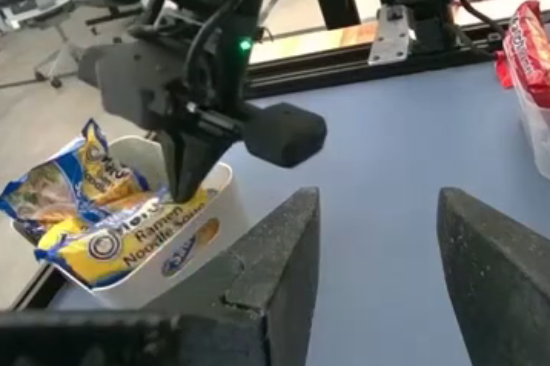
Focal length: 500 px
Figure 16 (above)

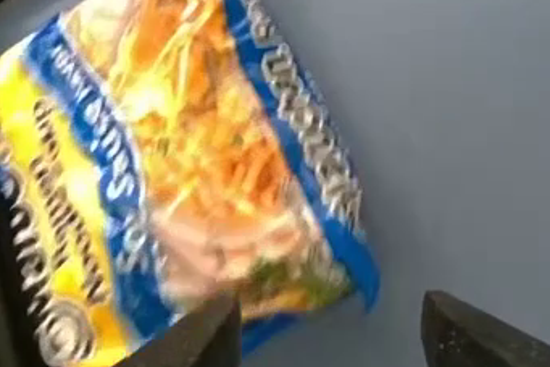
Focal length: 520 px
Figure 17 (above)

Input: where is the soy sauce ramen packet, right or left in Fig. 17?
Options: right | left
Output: left
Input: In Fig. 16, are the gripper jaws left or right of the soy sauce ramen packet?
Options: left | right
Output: right
